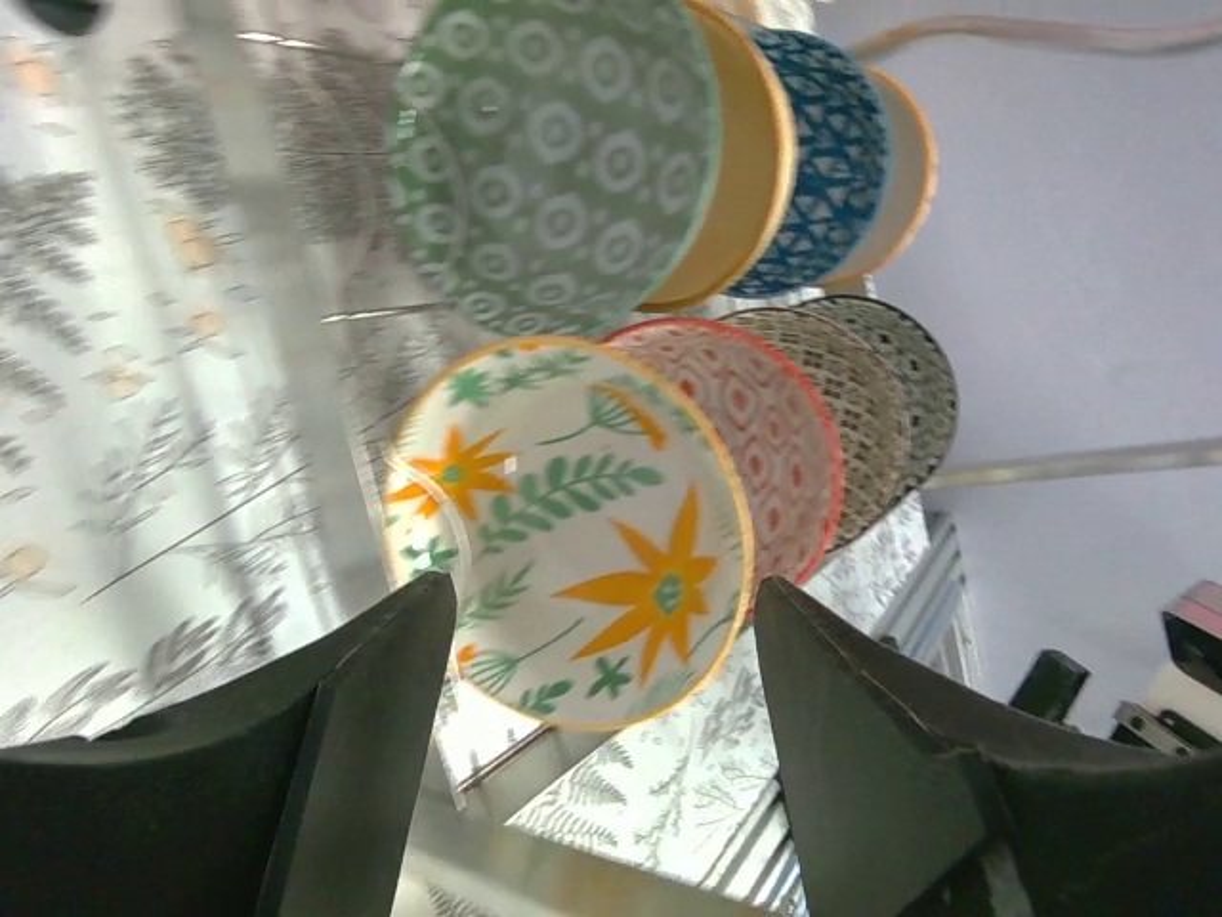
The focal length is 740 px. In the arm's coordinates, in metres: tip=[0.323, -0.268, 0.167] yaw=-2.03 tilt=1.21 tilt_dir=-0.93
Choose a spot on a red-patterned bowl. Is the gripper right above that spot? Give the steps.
Red-patterned bowl: pixel (770, 415)
Going straight down, the gripper lands at: (249, 557)
Gap right in the image ≈ 0.131 m
Gap up in the image ≈ 0.051 m
Image right, in the arm's axes = (cos(yaw), sin(yaw)) = (cos(-2.03), sin(-2.03)) = (-0.443, -0.896)
Image up, in the arm's axes = (-sin(yaw), cos(yaw)) = (0.896, -0.443)
Move = gap right * image right + gap up * image up = 0.131 * (-0.443, -0.896) + 0.051 * (0.896, -0.443) = (-0.012, -0.140) m
Target = tip + move = (0.323, -0.268) + (-0.012, -0.140) = (0.311, -0.408) m
Length of the move = sqrt((-0.012)^2 + (-0.140)^2) = 0.141 m
Lined up (within 0.02 m)? 0.141 >= 0.02, so no
